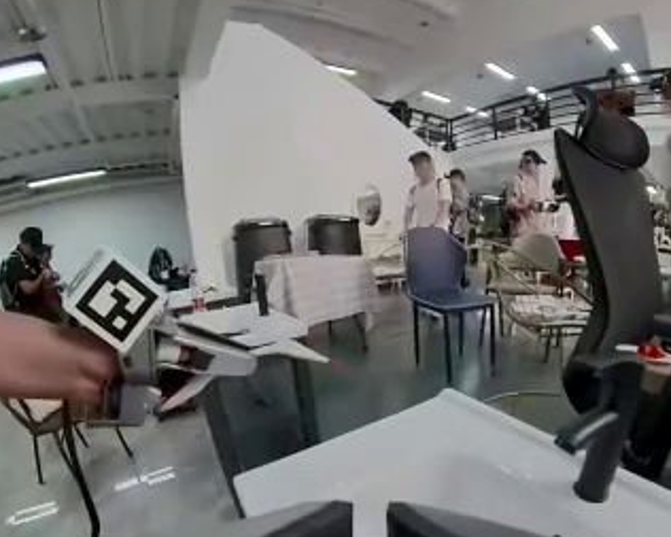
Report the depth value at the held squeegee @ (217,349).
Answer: Approx. 30.6 centimeters
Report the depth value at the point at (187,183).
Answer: Approx. 281.7 centimeters
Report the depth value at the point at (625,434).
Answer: Approx. 22.5 centimeters
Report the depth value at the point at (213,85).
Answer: Approx. 287.9 centimeters
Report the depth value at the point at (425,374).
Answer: Approx. 170.2 centimeters
